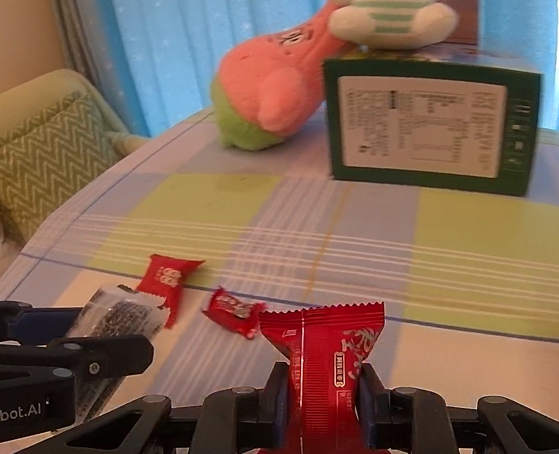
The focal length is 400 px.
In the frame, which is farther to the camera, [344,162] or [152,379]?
[344,162]

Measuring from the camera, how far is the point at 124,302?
18.9 cm

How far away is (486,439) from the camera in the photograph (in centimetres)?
6.9

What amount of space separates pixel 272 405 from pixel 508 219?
1.015 feet

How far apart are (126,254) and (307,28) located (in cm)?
34.0

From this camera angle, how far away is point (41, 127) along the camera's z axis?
3.251 ft

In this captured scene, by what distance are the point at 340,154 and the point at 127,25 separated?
1.044 m

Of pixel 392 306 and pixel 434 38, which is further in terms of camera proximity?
pixel 434 38

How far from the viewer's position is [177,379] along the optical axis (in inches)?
9.48

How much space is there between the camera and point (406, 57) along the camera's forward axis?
0.331 meters

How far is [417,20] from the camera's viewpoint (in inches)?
12.57

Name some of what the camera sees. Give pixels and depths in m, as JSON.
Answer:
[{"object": "zigzag cushion", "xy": [46, 154], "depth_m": 0.974}, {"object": "red snack packet", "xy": [326, 378], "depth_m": 0.121}, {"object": "green box", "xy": [431, 127], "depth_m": 0.347}, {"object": "small red candy", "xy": [230, 311], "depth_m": 0.266}]

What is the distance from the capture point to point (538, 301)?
0.240 metres

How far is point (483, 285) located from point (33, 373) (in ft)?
0.898

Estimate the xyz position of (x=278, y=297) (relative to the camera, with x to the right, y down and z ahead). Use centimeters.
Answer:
(-0.1, 5.0, 28.7)

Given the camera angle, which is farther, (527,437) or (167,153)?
(167,153)

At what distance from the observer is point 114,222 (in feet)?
1.365

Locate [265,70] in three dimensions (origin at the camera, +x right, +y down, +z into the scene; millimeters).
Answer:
(-19, -182, 448)
